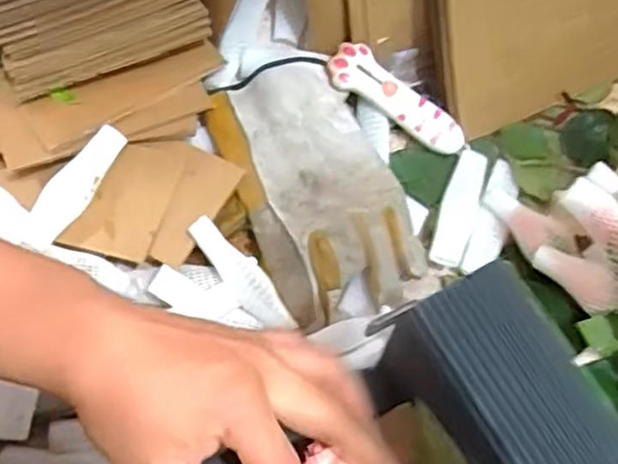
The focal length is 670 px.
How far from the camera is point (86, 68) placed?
460mm

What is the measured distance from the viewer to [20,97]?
0.452 m

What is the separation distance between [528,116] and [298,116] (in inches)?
6.83

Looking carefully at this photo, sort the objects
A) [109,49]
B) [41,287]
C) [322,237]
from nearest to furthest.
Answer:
[41,287] < [322,237] < [109,49]

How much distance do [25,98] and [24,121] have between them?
0.016 meters

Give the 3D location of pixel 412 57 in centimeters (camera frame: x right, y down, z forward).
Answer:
(7.5, -12.7, 48.5)

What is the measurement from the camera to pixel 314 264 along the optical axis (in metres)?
0.420

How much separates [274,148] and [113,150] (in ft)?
0.350

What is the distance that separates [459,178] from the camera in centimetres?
47.0

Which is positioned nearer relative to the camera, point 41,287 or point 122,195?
point 41,287

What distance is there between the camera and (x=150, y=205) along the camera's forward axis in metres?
0.428

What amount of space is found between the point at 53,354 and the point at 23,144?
23.1cm

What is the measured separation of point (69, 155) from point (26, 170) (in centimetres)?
2.9

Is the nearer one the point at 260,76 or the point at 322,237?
the point at 322,237

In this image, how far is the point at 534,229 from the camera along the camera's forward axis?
17.32 inches

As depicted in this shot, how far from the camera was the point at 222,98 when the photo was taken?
0.466m

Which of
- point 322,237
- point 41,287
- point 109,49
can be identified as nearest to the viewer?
point 41,287

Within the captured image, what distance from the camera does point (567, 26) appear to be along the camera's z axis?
461 mm

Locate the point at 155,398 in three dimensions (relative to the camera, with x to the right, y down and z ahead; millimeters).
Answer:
(-59, 64, 257)

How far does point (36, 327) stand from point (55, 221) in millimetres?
177

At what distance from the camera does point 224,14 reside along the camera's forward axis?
1.564 feet

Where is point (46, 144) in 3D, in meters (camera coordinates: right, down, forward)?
(-0.173, -0.058, 0.439)
